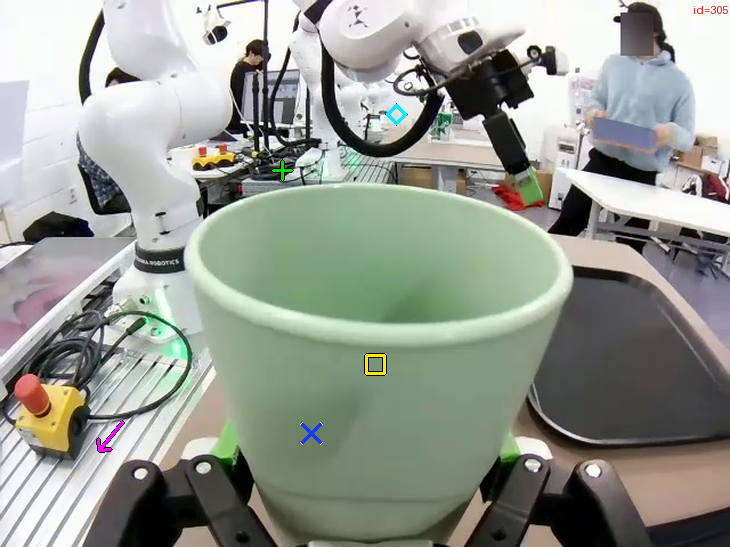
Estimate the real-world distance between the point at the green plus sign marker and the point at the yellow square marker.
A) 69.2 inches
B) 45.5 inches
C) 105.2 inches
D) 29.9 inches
A) 69.2 inches
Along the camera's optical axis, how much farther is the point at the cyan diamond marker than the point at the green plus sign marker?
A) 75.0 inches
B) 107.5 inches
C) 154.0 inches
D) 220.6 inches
A) 75.0 inches
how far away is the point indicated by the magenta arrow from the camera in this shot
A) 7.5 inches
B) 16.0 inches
B) 16.0 inches
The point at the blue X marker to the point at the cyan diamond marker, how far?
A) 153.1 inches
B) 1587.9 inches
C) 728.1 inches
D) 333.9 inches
A) 153.1 inches
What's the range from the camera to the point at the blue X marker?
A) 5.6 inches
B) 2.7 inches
B) 2.7 inches
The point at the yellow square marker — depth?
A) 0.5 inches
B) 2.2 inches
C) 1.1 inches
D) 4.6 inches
B) 2.2 inches
